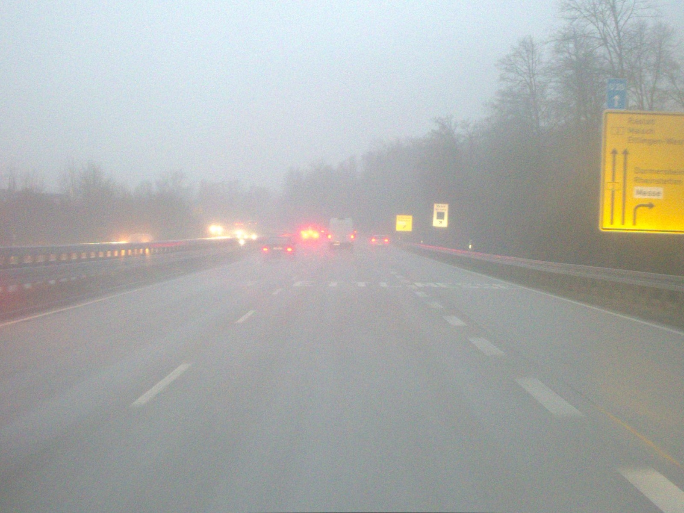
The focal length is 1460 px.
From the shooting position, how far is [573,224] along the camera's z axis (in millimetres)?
42484

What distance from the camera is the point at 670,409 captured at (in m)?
42.1

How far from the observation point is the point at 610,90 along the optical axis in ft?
138

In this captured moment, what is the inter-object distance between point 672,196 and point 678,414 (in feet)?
20.5

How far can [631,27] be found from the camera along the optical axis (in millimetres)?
41904

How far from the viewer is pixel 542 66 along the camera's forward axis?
139 feet

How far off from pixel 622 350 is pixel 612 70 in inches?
317

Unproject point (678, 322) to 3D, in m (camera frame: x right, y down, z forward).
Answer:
(9.70, 1.88, 42.08)

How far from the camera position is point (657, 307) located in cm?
4217

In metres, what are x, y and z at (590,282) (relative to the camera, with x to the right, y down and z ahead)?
(7.22, 0.76, 42.45)

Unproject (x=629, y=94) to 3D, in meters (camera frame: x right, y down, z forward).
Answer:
(8.30, -4.65, 42.20)

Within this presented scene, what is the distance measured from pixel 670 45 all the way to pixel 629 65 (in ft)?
4.22

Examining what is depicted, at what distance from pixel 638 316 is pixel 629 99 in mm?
6244

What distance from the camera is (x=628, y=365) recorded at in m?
42.2

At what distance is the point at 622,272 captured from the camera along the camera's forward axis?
4232 cm

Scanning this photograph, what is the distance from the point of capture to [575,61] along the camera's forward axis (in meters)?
42.3

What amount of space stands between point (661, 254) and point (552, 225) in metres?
3.28

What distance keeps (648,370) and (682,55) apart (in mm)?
9047
